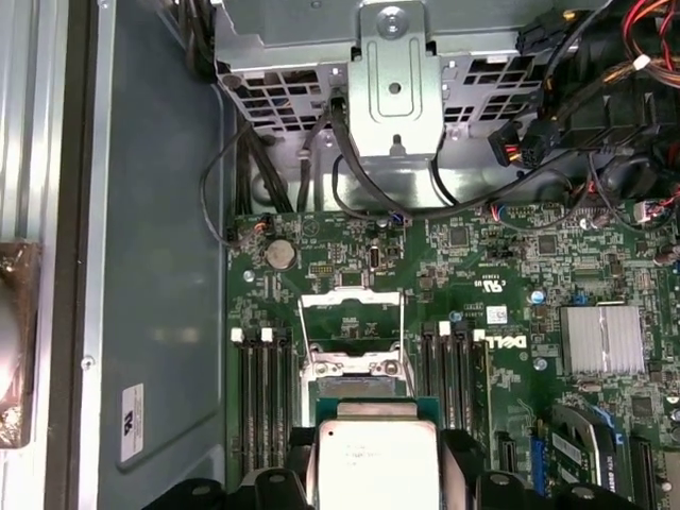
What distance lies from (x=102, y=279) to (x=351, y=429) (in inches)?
4.06

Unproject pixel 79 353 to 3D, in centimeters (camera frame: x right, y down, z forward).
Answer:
(-9.2, 3.3, 14.7)

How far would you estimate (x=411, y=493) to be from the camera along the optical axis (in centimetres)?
14.2

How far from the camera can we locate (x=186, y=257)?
0.785 feet

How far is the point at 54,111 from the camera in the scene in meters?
0.35

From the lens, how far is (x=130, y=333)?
0.585ft

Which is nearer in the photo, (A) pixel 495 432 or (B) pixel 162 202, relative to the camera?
(B) pixel 162 202

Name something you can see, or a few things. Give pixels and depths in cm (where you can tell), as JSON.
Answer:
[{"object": "cpu cover", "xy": [351, 293]}, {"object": "finned silver heatsink", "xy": [602, 338], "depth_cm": 26.3}]

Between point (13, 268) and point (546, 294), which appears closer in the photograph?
point (546, 294)

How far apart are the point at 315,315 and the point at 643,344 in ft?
0.70

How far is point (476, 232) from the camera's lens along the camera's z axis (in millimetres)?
286

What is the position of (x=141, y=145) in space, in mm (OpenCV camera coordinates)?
(-89, -52, 188)

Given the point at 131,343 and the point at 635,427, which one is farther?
the point at 635,427

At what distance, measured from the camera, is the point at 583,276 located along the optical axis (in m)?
0.28

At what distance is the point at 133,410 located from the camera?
184mm

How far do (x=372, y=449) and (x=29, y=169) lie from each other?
0.37 meters

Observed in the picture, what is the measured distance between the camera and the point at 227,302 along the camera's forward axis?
11.69 inches

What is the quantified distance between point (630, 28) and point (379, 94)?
11.7cm
